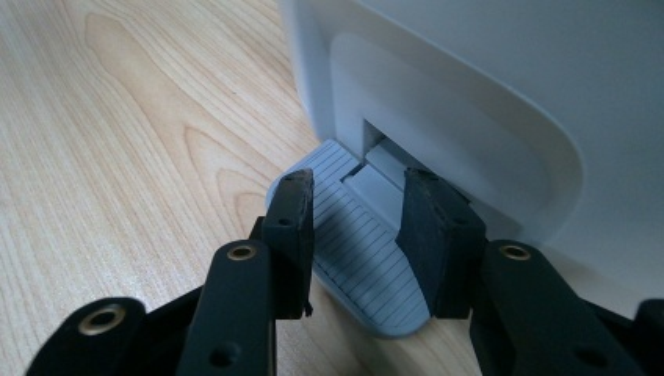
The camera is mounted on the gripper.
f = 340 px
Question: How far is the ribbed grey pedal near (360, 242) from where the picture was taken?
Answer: Roughly 4.1 in.

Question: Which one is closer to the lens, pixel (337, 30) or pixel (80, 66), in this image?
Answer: That's pixel (337, 30).

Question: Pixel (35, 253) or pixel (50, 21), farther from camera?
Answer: Looks like pixel (50, 21).

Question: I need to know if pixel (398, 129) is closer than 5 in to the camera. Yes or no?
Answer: Yes.

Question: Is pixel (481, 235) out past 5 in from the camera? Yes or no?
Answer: No.

